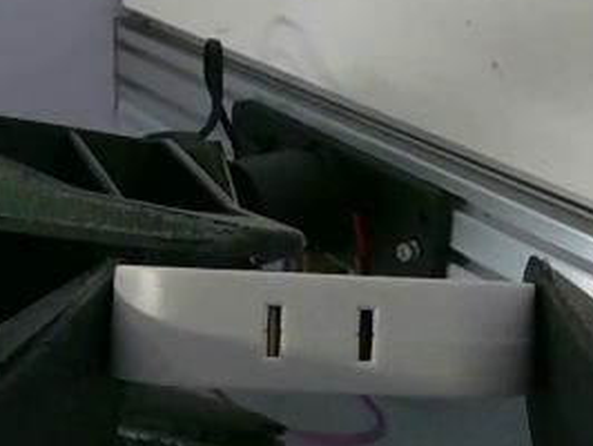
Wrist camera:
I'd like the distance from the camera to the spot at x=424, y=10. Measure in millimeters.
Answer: 440
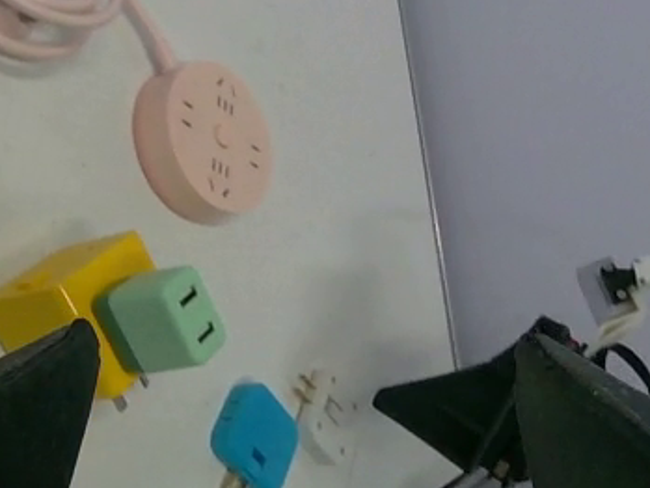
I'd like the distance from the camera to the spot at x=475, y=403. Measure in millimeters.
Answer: 428
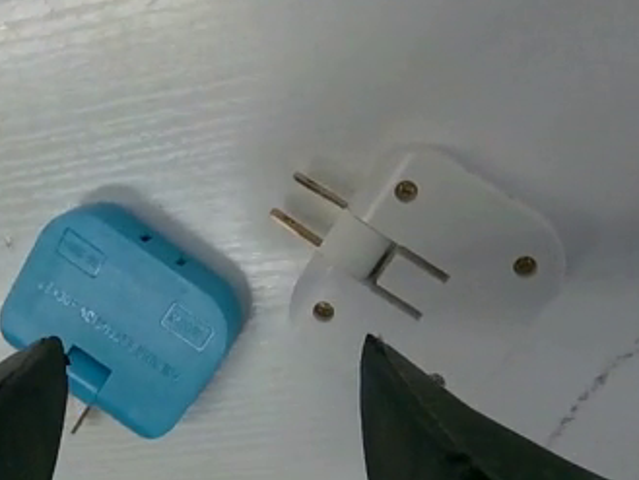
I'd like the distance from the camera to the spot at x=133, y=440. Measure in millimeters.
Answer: 247
